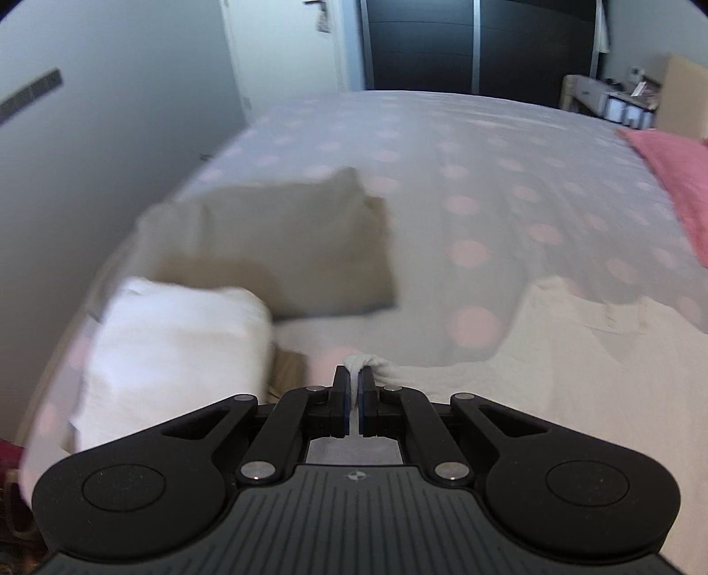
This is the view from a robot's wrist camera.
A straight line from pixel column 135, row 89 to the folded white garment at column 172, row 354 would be 1689 mm long.
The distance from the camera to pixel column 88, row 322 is 495 mm.
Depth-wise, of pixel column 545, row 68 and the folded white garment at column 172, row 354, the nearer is the folded white garment at column 172, row 354.
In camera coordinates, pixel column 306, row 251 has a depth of 461 mm.
